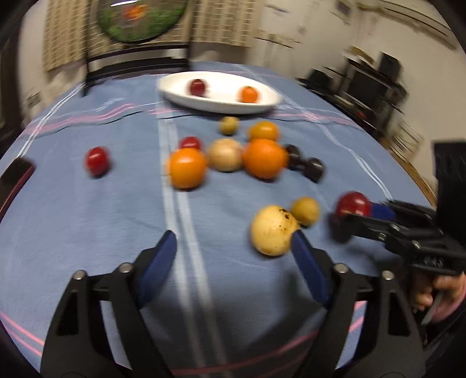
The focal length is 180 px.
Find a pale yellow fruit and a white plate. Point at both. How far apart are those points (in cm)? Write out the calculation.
Pale yellow fruit: at (274, 226), depth: about 11.7 cm
White plate: at (219, 87), depth: about 39.3 cm
Difference in the image plane: about 27.4 cm
Depth difference = 39.3 - 11.7 = 27.6 cm
Straight-line distance = sqrt(difference in the image plane^2 + depth difference^2) = sqrt(27.4^2 + 27.6^2) = 38.9 cm
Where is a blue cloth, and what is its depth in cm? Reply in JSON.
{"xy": [240, 309], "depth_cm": 9.2}
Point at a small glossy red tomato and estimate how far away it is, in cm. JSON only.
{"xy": [98, 159], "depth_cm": 14.5}
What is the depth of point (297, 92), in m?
0.489
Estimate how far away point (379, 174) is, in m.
0.252
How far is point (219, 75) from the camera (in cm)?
41.5
